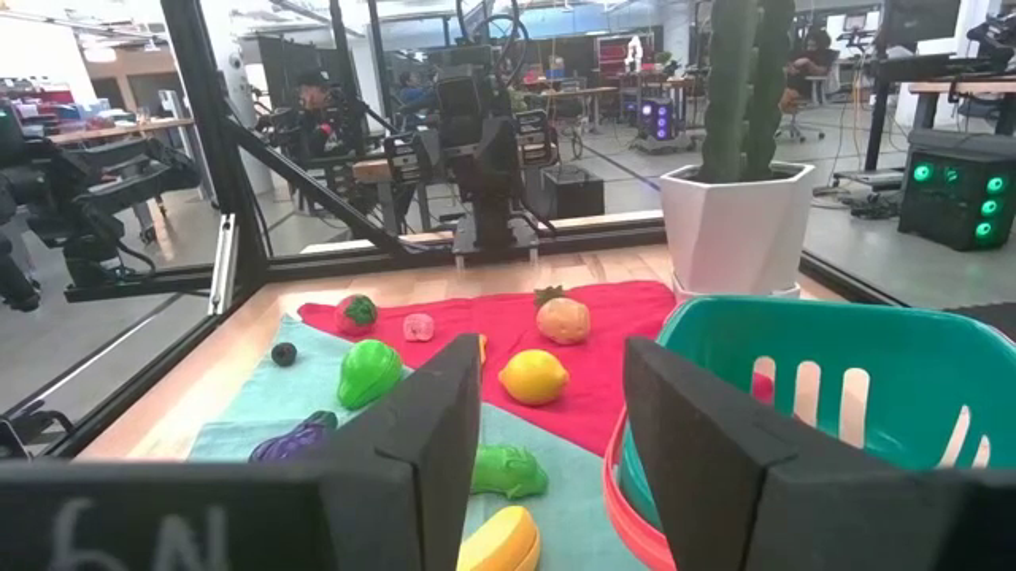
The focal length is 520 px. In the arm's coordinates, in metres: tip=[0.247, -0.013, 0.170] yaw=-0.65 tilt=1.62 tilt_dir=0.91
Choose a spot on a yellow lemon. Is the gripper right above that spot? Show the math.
Yellow lemon: at (534, 375)
Spot straight below the gripper: below the picture
Gap right in the picture ≈ -0.005 m
Gap up in the picture ≈ 0.265 m
Picture right, in the arm's axes = (cos(yaw), sin(yaw)) = (cos(-0.65), sin(-0.65)) = (0.796, -0.605)
Picture up, in the arm's axes = (-sin(yaw), cos(yaw)) = (0.605, 0.796)
Move = gap right × picture right + gap up × picture up = -0.005 × (0.796, -0.605) + 0.265 × (0.605, 0.796) = (0.156, 0.214) m
Target = tip + move = (0.247, -0.013) + (0.156, 0.214) = (0.403, 0.201) m
Length of the move = √(0.156² + 0.214²) = 0.265 m
Lined up (within 0.02 m)? 0.265 ≥ 0.02, so no
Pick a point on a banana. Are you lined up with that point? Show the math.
Banana: at (499, 548)
Spot straight below the gripper: below the picture
Gap right in the picture ≈ -0.030 m
Gap up in the picture ≈ 0.108 m
Picture right, in the arm's axes = (cos(yaw), sin(yaw)) = (cos(-0.65), sin(-0.65)) = (0.796, -0.605)
Picture up, in the arm's axes = (-sin(yaw), cos(yaw)) = (0.605, 0.796)
Move = gap right × picture right + gap up × picture up = -0.030 × (0.796, -0.605) + 0.108 × (0.605, 0.796) = (0.041, 0.104) m
Target = tip + move = (0.247, -0.013) + (0.041, 0.104) = (0.288, 0.091) m
Length of the move = √(0.041² + 0.104²) = 0.112 m
Lined up (within 0.02 m)? 0.112 ≥ 0.02, so no
